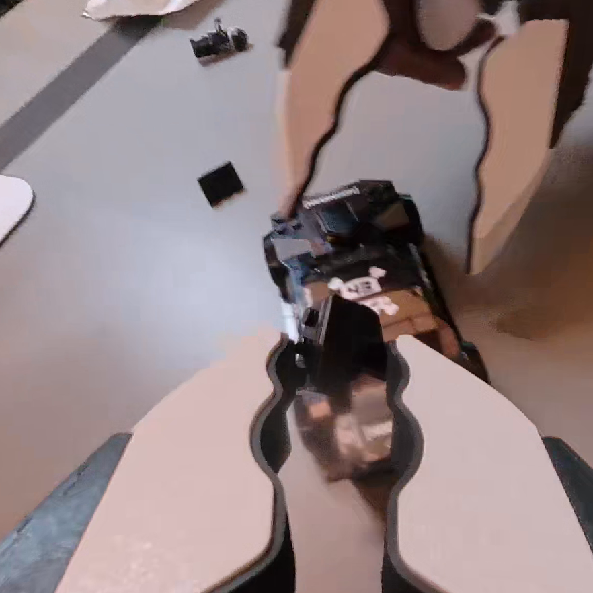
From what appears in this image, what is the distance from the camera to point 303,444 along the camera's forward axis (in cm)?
21.6

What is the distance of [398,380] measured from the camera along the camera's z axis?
10.9cm

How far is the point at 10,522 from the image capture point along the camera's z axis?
24.3 centimetres

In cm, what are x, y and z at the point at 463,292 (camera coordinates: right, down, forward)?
(8.3, 0.0, 26.3)

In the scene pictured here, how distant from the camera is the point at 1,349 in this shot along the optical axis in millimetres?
315

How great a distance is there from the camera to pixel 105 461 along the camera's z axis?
86 mm

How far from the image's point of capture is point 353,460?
196mm

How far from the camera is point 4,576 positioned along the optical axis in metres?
0.067

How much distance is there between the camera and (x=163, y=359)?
0.282 m

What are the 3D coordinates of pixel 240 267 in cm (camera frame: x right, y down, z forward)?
(-2.9, -1.2, 31.1)

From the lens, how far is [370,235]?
10.22 inches
